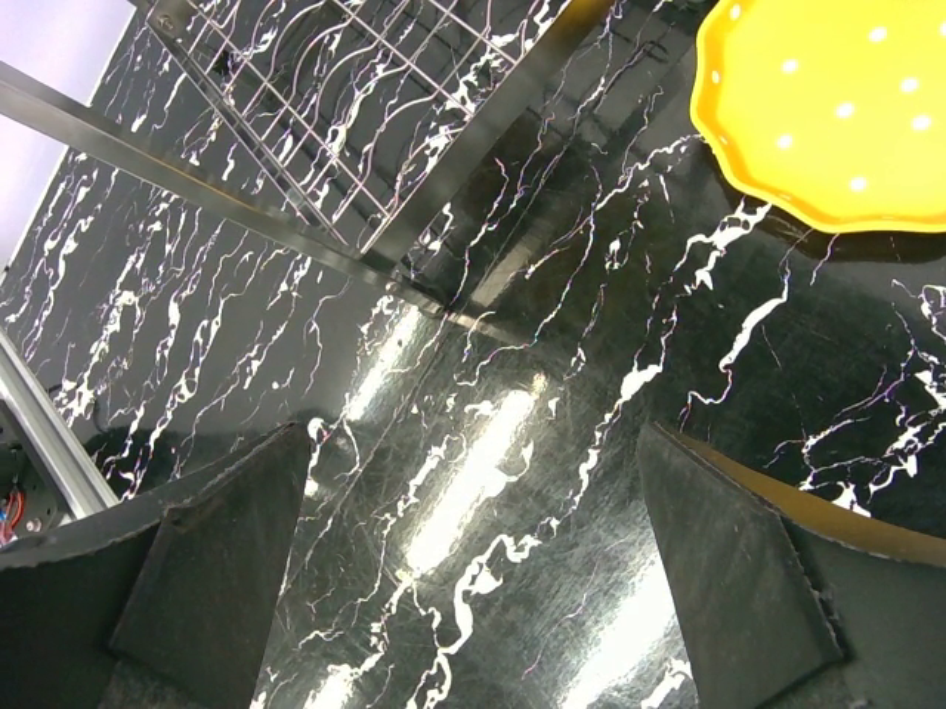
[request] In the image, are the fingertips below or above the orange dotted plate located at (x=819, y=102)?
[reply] below
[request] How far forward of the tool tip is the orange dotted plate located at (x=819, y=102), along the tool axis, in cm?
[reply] 22.1 cm
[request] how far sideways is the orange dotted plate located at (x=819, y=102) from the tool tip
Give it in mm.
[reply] right: 185 mm
